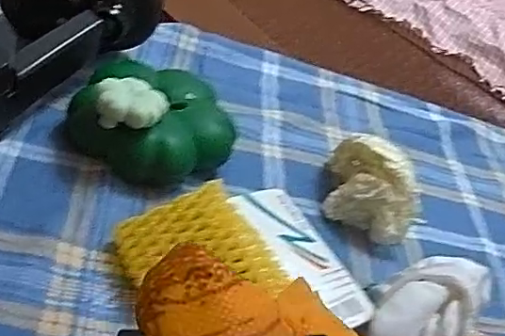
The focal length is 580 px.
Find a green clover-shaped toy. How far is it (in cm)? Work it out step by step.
Location: (161, 128)
Opposite edges: (67, 107), (233, 143)
Size in pixels = sqrt((233 - 67)^2 + (143 - 107)^2) = 170 px
Real size ≈ 9.4 cm
Distance from the camera = focal length * real size / size in pixels = 580 * 9.4 / 170 = 32.1 cm
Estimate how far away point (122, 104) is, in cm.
28.5
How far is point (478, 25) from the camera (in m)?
0.926
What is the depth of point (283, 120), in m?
0.393
